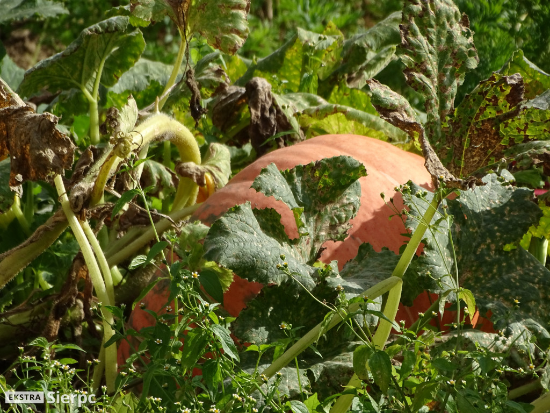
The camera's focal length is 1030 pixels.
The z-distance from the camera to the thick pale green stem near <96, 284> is 127.6 centimetres.
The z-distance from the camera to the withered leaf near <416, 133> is 123.2 centimetres.
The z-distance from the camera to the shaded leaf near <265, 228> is 122.9 centimetres.
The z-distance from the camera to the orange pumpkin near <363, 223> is 134.2 centimetres.
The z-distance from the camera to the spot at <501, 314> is 116.6 centimetres.
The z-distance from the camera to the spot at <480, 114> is 129.4 centimetres.
